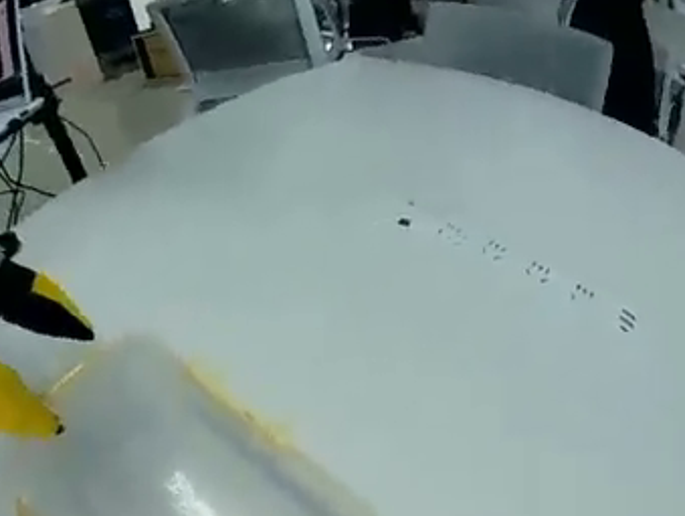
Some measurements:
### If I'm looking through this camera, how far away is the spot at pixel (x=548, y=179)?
422 millimeters.

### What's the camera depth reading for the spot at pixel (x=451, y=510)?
182 millimeters.

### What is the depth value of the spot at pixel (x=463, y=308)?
287 millimeters.

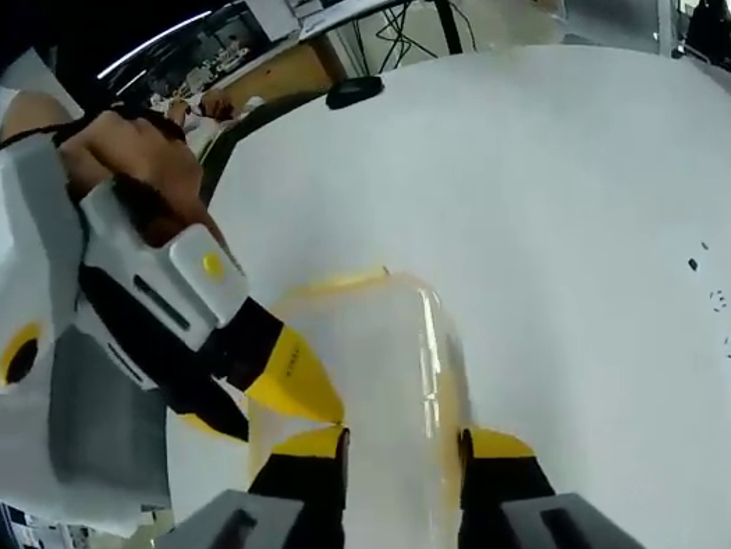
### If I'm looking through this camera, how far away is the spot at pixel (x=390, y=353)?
208 millimeters.

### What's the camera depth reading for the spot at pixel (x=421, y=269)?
232 millimeters.

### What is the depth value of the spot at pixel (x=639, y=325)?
136 millimeters.

